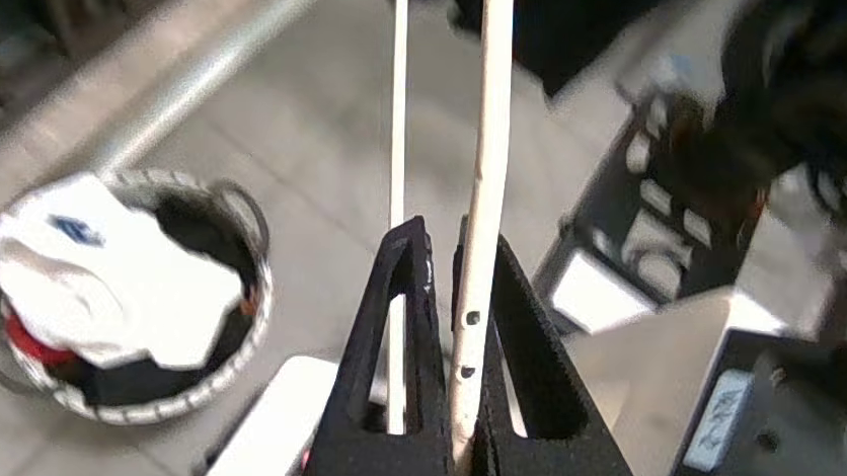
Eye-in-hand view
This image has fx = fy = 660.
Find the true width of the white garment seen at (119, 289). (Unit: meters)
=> Just about 0.205 m.
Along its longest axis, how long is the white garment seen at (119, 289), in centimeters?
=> 31.4 cm end to end.
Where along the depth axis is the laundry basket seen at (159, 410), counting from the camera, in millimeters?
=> 899 mm or so.
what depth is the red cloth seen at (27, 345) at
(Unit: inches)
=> Somewhere near 34.3 in.
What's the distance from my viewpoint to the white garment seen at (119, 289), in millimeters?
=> It's about 832 mm away.
